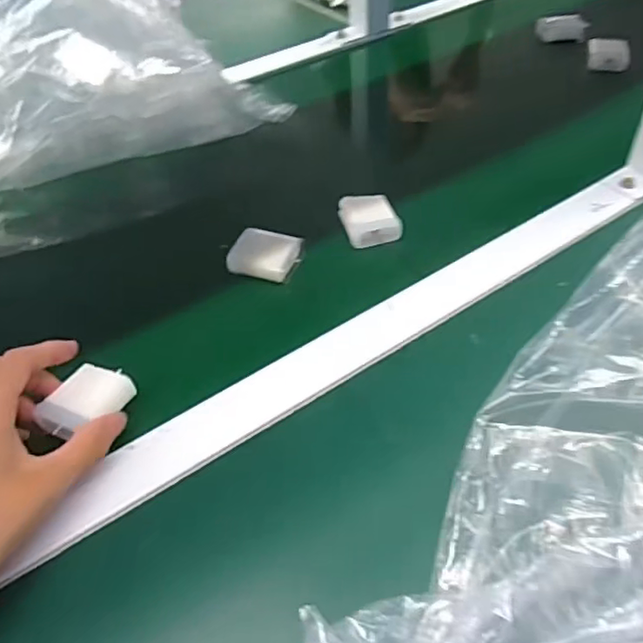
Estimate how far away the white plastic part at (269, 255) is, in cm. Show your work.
Opposite edges: (230, 248), (298, 263)
Actual size ≈ 5.7 cm
Size in the image = √((298 − 230)² + (263 − 248)²) = 70 px
Focal length ≈ 600 px
Depth = focal length × actual size / size in the image = 600 × 5.7 / 70 = 48.9 cm
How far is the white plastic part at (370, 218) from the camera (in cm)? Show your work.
Opposite edges: (340, 222), (401, 222)
Actual size ≈ 5.3 cm
Size in the image = 401 − 340 = 61 px
Depth = focal length × actual size / size in the image = 600 × 5.3 / 61 = 52.1 cm
